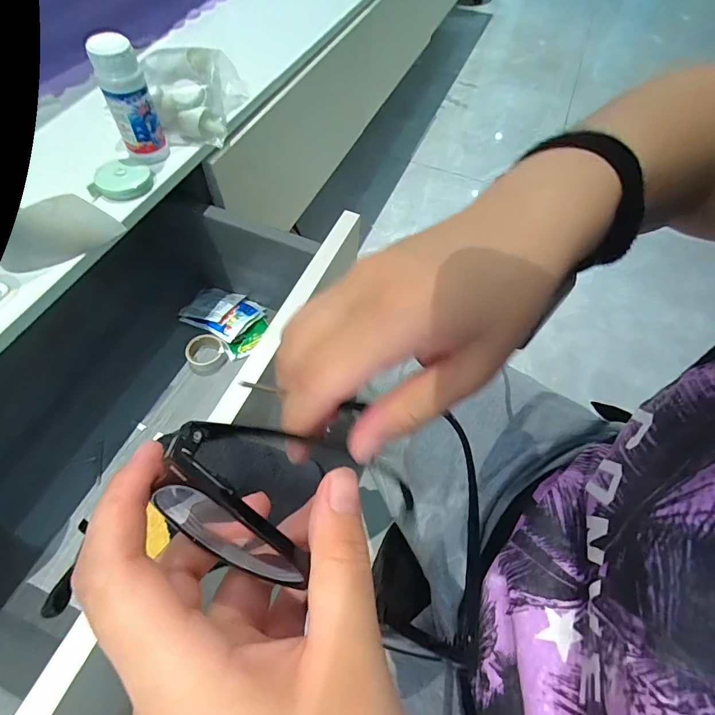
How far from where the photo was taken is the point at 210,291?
1.948ft

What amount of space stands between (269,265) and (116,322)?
0.213 metres

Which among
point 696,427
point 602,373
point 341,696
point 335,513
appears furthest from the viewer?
point 602,373

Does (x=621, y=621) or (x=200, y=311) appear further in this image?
(x=200, y=311)

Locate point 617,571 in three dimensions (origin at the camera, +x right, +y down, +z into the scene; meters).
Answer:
(0.103, 0.085, 0.165)

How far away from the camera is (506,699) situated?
0.754 ft

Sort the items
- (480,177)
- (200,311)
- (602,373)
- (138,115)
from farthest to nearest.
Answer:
1. (480,177)
2. (602,373)
3. (200,311)
4. (138,115)

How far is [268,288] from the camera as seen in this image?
56.3cm

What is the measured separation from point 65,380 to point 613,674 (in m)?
0.581

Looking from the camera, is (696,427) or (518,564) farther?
(518,564)

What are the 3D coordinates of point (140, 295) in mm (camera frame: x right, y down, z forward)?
(-281, -80, 539)

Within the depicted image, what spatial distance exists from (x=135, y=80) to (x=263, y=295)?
0.270 meters

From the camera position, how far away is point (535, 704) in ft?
0.639

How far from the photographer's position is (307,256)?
47.6cm

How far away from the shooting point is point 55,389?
502 millimetres

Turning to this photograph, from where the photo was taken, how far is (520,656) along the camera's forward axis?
21.2 centimetres

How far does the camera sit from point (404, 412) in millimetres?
154

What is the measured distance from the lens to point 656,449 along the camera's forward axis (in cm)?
17.1

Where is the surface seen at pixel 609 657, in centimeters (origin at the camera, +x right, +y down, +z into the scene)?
(9.4, 11.3, 15.6)

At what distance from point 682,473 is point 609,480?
41 millimetres

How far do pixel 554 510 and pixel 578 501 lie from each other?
15 millimetres

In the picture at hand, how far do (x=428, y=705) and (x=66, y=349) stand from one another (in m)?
0.525

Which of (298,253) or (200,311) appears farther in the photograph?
(200,311)
